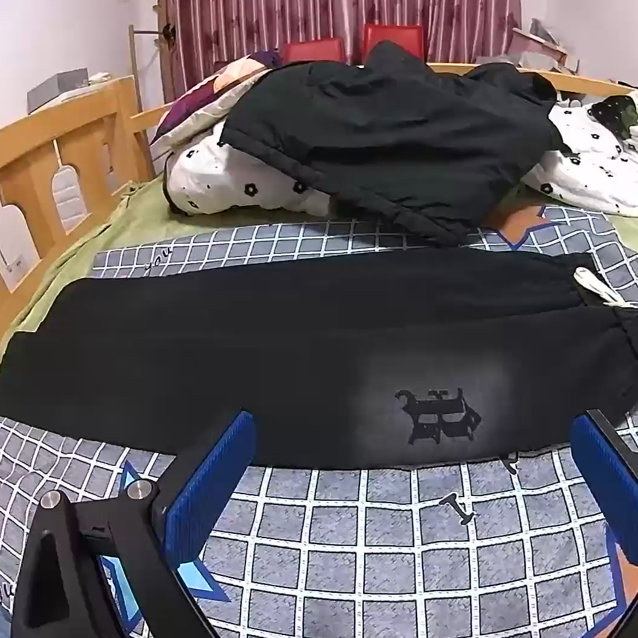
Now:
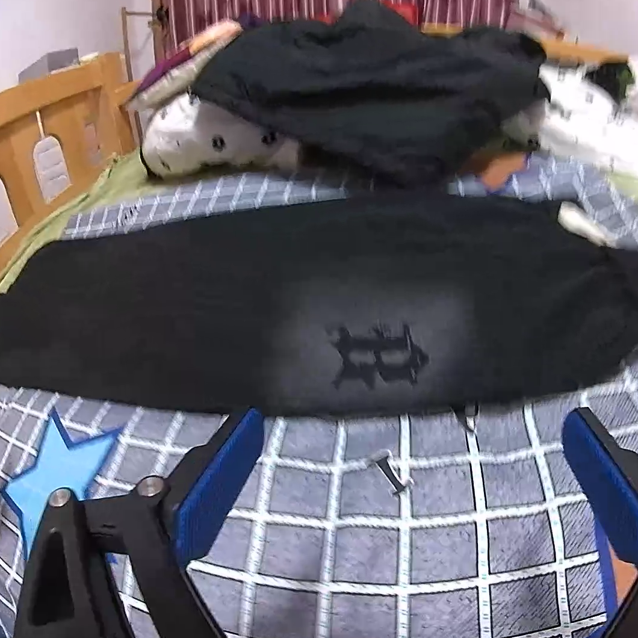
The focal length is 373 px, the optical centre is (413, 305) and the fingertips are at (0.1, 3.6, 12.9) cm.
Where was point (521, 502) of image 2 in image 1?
[553, 523]
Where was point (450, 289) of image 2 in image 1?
[488, 351]
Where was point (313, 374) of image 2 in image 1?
[392, 436]
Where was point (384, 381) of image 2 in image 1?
[448, 438]
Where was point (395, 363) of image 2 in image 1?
[453, 422]
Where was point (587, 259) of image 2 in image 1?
[601, 320]
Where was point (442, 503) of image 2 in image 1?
[497, 527]
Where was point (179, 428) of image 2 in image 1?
[268, 482]
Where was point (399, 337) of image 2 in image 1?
[455, 399]
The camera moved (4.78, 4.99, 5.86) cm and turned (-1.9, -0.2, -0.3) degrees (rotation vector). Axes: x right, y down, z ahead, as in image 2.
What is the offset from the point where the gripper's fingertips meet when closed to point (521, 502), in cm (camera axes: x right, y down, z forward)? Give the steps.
In image 1: (553, 523)
Lens distortion: too large to triangulate
Depth: about 18.5 cm
Right of the camera: about 6.2 cm
Down from the camera: about 11.3 cm
Offset = (right, down, depth) - fingertips = (6.2, 11.3, 18.5) - (0.1, 3.6, 12.9) = (6.1, 7.7, 5.6) cm
Between the fingers? no
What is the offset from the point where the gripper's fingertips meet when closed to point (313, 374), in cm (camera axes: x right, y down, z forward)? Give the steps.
In image 1: (392, 436)
Lens distortion: small
Without the rotation = (392, 436) rotated by (1.9, 0.2, 0.3) degrees = (393, 422)
Parallax in x = 393 - 313 = 80 px
Pixels from centre = 393 - 413 = -20 px
Depth = (focal length * move right - pixels from centre * move ahead) / parallax = (373 * 4.78 - (-20) * 5.86) / 80 = (1782.94 - (-117.2)) / 80 = 1900.14 / 80 = 23.8 cm
Right of the camera: about -6.6 cm
Down from the camera: about 4.6 cm
Offset = (right, down, depth) - fingertips = (-6.6, 4.6, 23.8) - (0.1, 3.6, 12.9) = (-6.7, 1.0, 10.9) cm
Between the fingers? no
